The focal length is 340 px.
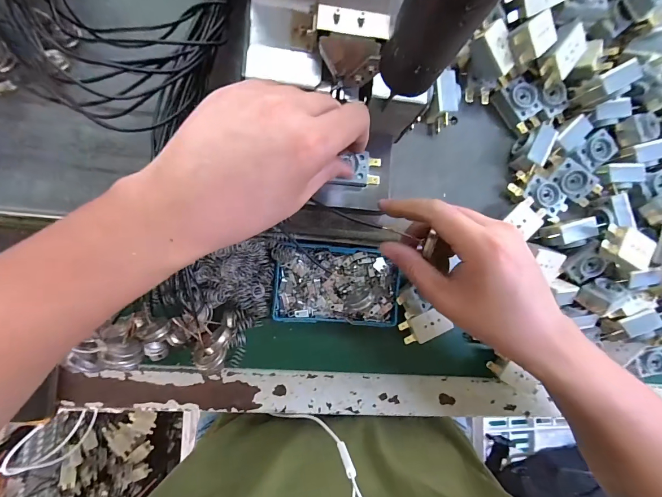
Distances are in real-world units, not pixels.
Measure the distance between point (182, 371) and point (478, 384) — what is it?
11.42 inches

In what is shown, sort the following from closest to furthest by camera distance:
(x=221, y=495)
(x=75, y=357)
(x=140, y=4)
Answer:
(x=75, y=357) < (x=221, y=495) < (x=140, y=4)

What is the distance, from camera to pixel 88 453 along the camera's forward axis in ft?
2.37

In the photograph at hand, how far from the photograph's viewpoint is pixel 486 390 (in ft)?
1.12

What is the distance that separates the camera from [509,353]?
0.22m

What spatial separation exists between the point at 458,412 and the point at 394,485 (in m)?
0.10

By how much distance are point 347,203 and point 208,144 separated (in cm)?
13.5

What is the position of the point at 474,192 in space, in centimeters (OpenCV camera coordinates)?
(13.5, -5.3, 31.7)

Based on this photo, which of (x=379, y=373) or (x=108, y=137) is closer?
(x=108, y=137)

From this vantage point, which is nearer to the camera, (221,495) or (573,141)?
(221,495)

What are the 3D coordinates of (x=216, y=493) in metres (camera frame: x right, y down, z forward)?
(-0.092, 0.197, 0.271)

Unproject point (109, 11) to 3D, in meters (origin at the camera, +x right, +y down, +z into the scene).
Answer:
(-0.189, -0.203, 0.288)

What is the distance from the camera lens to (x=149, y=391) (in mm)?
304

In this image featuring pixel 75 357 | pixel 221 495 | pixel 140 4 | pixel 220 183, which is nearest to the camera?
pixel 220 183

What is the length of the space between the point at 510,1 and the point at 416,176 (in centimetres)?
15.7

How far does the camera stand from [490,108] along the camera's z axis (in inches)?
12.51

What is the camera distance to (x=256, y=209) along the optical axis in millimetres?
181

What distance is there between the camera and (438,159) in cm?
31.3

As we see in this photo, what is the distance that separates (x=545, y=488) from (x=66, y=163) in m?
0.73

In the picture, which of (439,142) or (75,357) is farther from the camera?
(439,142)

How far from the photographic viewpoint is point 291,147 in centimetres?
16.8

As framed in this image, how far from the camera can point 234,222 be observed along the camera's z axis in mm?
181

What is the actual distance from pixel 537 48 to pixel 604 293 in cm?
21.8
